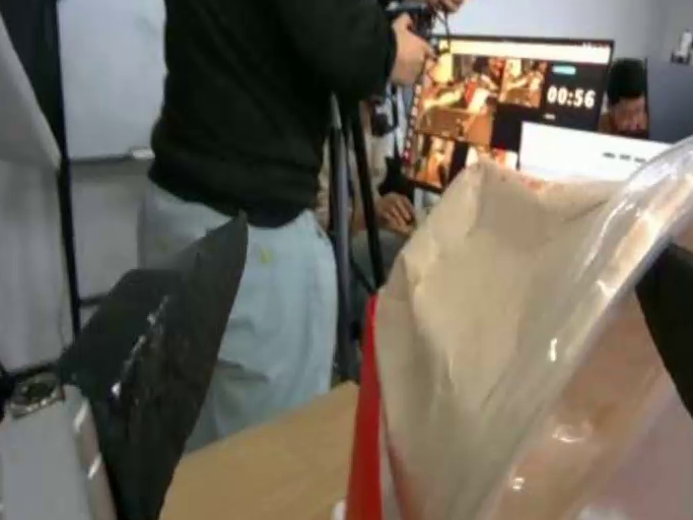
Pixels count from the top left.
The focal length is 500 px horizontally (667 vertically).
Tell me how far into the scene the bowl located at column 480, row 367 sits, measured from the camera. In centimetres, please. The depth is 11.7 cm.
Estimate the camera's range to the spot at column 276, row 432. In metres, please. Roughly 0.677 m from the viewpoint.
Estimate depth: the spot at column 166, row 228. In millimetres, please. Roughly 896 mm.
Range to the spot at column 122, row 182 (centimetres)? Estimated at 261.6 cm.
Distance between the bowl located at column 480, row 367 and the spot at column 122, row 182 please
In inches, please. The distance is about 109.1 in.
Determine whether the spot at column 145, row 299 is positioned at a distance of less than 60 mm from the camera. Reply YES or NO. NO
